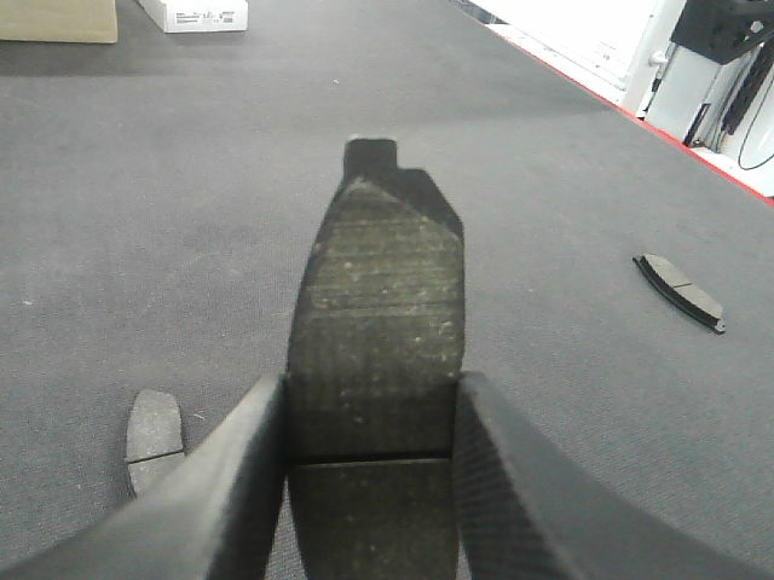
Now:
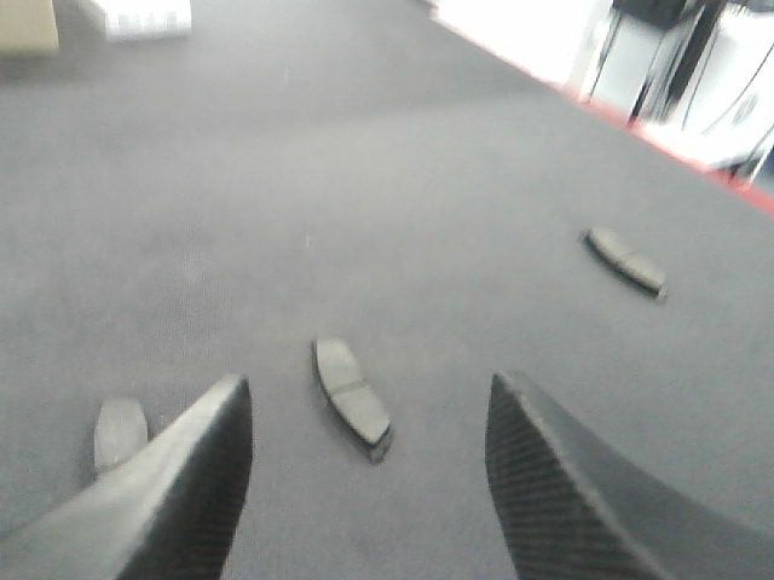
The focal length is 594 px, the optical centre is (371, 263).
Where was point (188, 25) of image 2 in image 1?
[244, 22]
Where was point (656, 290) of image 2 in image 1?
[712, 323]
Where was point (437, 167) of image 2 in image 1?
[485, 179]
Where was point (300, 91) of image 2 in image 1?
[350, 95]
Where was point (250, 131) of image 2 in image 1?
[299, 131]
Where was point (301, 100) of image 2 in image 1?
[351, 104]
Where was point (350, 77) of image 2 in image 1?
[400, 85]
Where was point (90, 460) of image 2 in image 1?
[122, 451]
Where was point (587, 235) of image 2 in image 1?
[640, 259]
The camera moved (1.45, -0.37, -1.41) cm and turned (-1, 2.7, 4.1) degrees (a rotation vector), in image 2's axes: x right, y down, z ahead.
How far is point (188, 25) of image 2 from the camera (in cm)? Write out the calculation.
Same point in image 1: (244, 22)
Lens distortion: small
With the camera's turn undone = (244, 22) rotated by (1, -2.7, -4.1) degrees = (196, 18)
Disparity in x = 196 - 188 = 8 px, too small to triangulate
Depth by eye ≈ 101.2 cm
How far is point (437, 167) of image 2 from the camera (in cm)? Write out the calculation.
Same point in image 1: (485, 179)
Lens distortion: small
With the camera's turn undone = (485, 179) rotated by (1, -2.7, -4.1) degrees = (450, 162)
Disparity in x = 450 - 437 = 13 px
Pixels from centre = 450 - 371 = 79 px
Depth = (focal length * move right - pixels from centre * move ahead) / disparity = (594 * 1.45 - 79 * (-1.41)) / 13 = (861.3 - (-111.39)) / 13 = 972.69 / 13 = 74.8 cm
